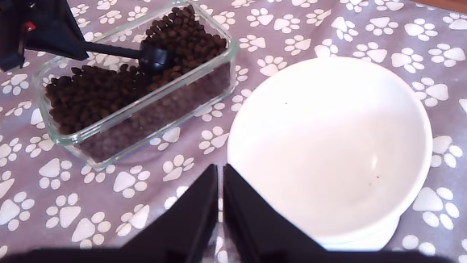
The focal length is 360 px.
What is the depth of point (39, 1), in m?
0.291
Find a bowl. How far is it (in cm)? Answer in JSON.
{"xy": [331, 139], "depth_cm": 27.1}
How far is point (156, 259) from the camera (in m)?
0.056
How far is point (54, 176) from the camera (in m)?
0.350
